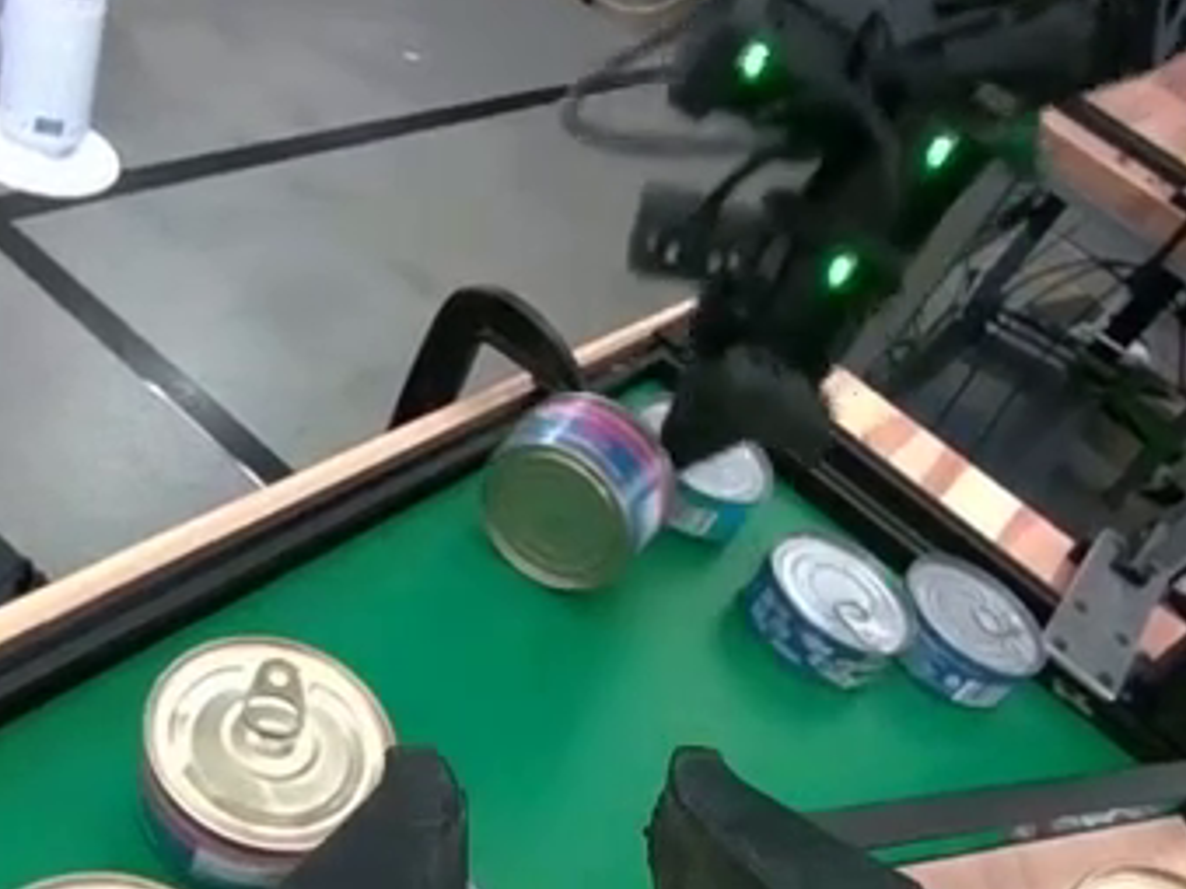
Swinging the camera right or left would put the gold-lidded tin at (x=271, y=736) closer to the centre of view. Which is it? Left
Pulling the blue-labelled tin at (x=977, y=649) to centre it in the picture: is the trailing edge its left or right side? Right
